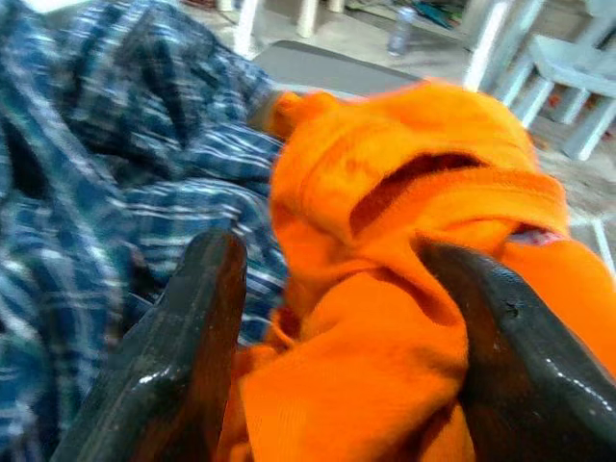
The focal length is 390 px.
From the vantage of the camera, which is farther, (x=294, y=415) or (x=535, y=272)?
(x=535, y=272)

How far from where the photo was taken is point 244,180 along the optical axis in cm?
20.0

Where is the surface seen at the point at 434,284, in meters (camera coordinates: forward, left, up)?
(0.088, -0.028, -0.012)

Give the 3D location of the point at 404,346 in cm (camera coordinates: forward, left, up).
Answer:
(7.6, -1.8, -2.2)

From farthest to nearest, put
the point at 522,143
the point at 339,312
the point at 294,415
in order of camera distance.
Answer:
the point at 522,143
the point at 339,312
the point at 294,415

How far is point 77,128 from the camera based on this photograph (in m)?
0.165

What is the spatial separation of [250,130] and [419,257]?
6.76 inches

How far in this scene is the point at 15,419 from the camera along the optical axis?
109mm

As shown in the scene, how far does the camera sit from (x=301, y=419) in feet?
0.225

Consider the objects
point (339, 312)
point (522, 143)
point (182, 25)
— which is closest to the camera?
point (339, 312)

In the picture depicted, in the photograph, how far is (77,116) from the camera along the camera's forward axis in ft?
0.537

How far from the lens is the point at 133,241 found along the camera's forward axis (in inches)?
5.27

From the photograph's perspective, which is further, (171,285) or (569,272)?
(569,272)

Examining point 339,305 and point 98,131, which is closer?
point 339,305

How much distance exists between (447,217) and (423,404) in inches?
2.12

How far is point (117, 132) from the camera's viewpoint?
7.04 inches

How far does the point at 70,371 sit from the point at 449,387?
106 mm

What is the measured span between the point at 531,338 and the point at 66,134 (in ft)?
0.497

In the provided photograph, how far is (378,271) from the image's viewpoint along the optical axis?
0.099 meters

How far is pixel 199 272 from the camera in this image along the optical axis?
2.90 inches

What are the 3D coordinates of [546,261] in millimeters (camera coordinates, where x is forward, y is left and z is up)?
(108, -66, -8)

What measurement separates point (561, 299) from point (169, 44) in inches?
10.33

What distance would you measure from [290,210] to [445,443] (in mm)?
77
